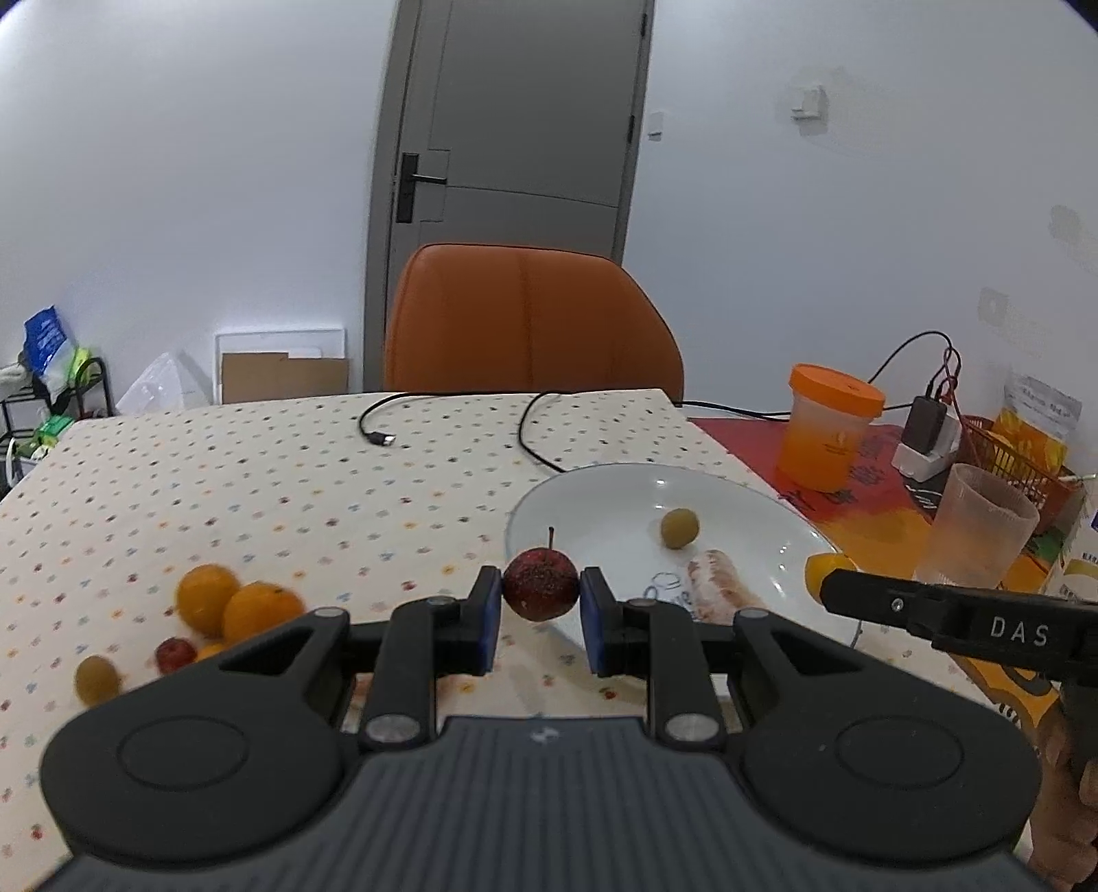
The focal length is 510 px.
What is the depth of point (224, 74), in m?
1.039
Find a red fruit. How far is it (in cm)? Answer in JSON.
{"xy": [177, 652], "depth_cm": 17.7}
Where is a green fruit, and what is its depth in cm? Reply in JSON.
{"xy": [680, 525], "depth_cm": 32.4}
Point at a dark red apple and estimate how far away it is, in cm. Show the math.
Location: (539, 580)
Opposite edges: (512, 609), (569, 560)
Span in pixels = sqrt((569 - 512)^2 + (609 - 560)^2) = 75 px
Actual span ≈ 2.3 cm
Depth = focal length * actual span / span in pixels = 510 * 2.3 / 75 = 15.6 cm
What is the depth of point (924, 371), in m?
0.717
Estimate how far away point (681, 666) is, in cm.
7.7
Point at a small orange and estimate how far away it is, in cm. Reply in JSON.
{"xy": [207, 587], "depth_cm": 20.3}
